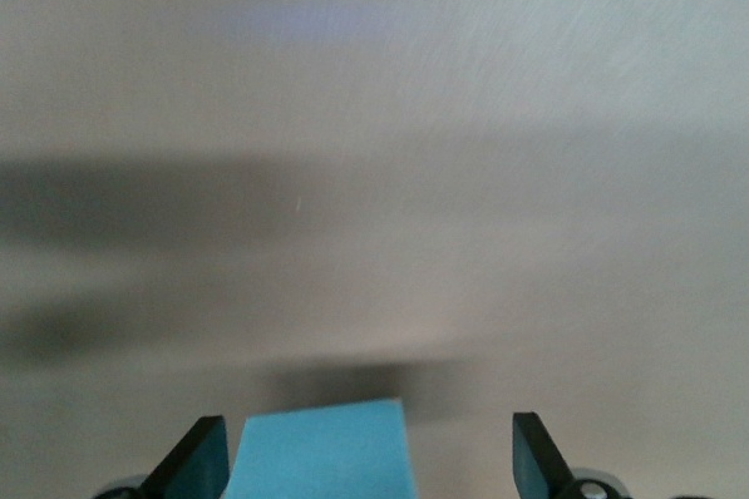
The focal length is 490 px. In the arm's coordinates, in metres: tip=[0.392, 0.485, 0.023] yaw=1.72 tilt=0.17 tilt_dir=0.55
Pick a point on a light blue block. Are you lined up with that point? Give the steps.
Light blue block: pixel (321, 474)
Going straight down, the gripper lands at: (372, 420)
Gap right in the image ≈ -0.016 m
Gap up in the image ≈ -0.005 m
Image right, in the arm's axes = (cos(yaw), sin(yaw)) = (cos(1.72), sin(1.72)) = (-0.149, 0.989)
Image up, in the arm's axes = (-sin(yaw), cos(yaw)) = (-0.989, -0.149)
Move = gap right · image right + gap up · image up = -0.016 · (-0.149, 0.989) + (-0.005) · (-0.989, -0.149) = (0.007, -0.015) m
Goal = tip + move = (0.392, 0.485) + (0.007, -0.015) = (0.399, 0.470) m
Length of the move = √(0.007² + (-0.015)²) = 0.017 m
Lined up (within 0.02 m)? 0.017 < 0.02, so yes
